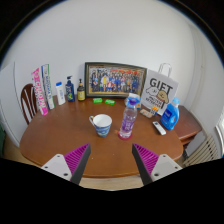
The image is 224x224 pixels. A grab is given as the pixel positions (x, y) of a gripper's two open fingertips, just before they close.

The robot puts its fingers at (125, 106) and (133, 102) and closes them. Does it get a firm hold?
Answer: Yes

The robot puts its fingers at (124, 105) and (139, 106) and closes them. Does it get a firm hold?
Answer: Yes

